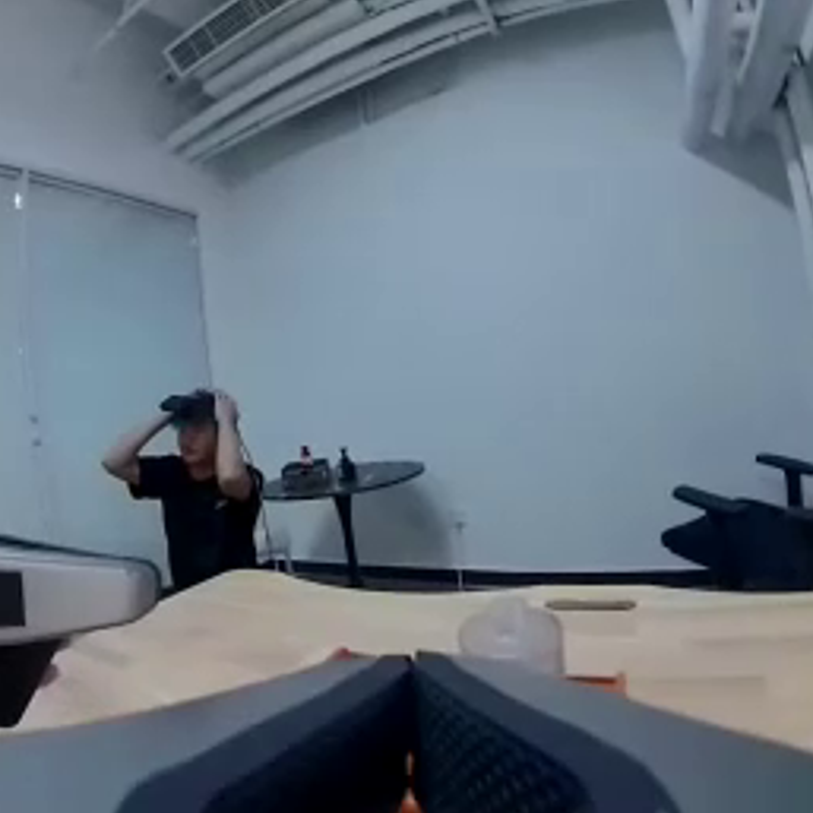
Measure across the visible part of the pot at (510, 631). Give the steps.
True size ≈ 6.5 cm
Opposite edges: (462, 623), (565, 641)
Size in pixels = √((565 − 462)² + (641 − 623)²) = 105 px
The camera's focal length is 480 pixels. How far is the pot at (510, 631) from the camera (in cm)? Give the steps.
Distance from the camera = focal length × true size ÷ size in pixels = 480 × 6.5 ÷ 105 = 29.7 cm
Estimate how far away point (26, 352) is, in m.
1.78
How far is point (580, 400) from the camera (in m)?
2.02
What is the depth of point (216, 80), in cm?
202.6
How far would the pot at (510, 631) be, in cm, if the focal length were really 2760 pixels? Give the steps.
Distance from the camera = focal length × true size ÷ size in pixels = 2760 × 6.5 ÷ 105 = 170.9 cm
